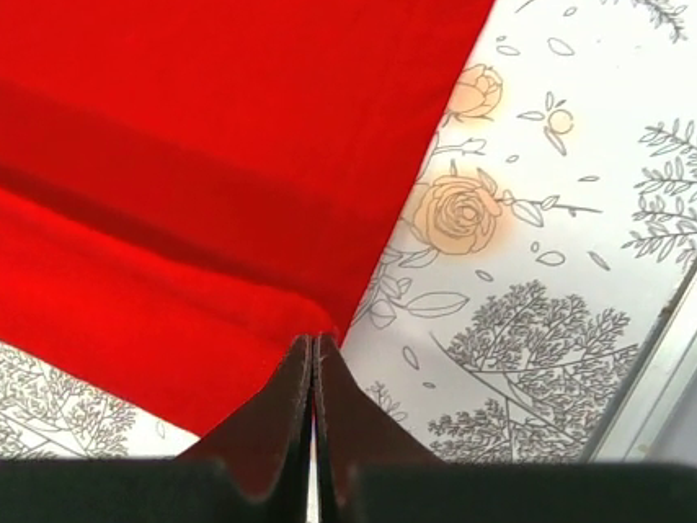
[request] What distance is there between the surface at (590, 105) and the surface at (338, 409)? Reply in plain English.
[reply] About 153mm.
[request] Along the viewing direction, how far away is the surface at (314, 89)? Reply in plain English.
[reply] 212mm.
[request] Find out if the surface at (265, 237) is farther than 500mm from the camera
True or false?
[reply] false
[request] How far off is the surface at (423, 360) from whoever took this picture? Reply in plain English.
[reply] 221mm from the camera.
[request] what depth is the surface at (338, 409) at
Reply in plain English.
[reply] Estimated at 98mm.
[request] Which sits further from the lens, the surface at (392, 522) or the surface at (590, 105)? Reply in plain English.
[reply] It would be the surface at (590, 105).
